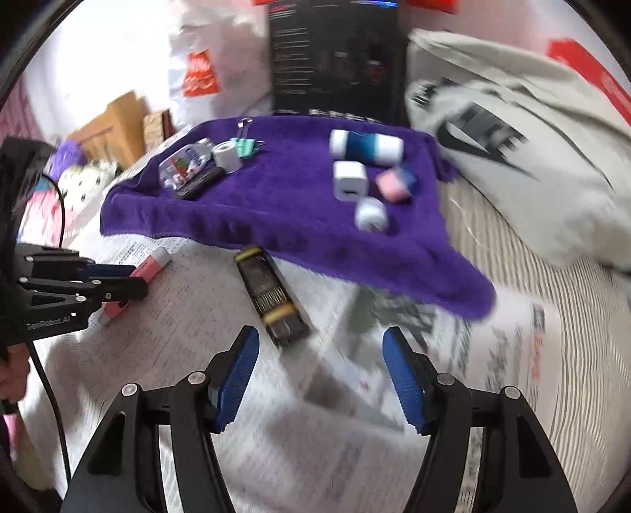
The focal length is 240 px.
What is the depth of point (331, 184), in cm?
22.4
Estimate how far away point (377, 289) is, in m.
0.156
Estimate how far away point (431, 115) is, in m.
0.241
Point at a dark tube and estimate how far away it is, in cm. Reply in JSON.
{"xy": [272, 294], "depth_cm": 14.6}
